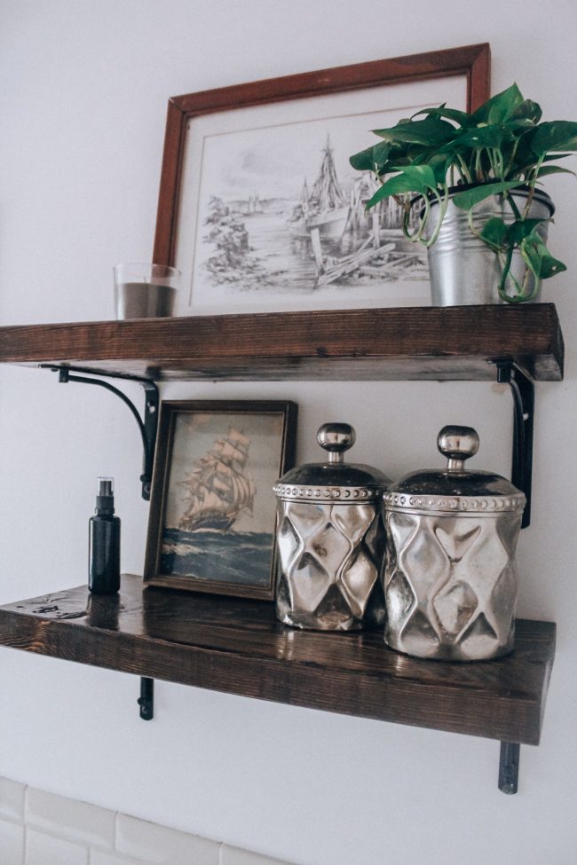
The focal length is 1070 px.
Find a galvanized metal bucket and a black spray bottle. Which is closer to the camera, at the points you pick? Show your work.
Galvanized metal bucket: at (474, 256), depth ≈ 98.4 cm
Black spray bottle: at (104, 542), depth ≈ 122.7 cm
Depths: 98.4 < 122.7
Answer: galvanized metal bucket
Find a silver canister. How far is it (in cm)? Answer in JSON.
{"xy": [453, 557], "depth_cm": 98.5}
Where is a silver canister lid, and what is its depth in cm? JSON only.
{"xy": [454, 483], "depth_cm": 99.5}
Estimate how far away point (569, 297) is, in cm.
113.2
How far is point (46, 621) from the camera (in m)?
1.103
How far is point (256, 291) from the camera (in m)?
1.269
